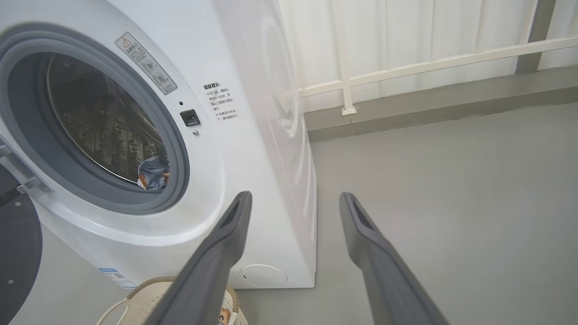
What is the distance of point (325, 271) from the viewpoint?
58.3 centimetres

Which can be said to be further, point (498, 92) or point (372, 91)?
point (372, 91)

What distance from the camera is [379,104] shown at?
1.20 meters

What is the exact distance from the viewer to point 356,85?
45.09 inches

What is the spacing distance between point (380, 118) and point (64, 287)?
1486 mm

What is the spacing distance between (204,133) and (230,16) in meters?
0.16

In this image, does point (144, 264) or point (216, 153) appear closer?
point (216, 153)

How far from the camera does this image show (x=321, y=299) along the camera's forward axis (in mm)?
528

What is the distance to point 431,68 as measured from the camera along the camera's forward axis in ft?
3.45

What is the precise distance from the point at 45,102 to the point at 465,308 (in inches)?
36.55

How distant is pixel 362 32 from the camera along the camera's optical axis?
1.05m

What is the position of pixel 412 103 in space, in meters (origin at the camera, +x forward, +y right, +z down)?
(1.106, 0.626, -0.385)

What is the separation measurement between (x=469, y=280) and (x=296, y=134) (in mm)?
520

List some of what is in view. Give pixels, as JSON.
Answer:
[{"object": "washing machine door", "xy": [14, 253]}]

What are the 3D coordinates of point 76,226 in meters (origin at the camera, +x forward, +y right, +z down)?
(0.491, -0.484, 0.107)

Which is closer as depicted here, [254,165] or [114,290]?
[254,165]

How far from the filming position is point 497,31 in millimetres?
935

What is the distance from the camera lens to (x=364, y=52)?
3.590 ft
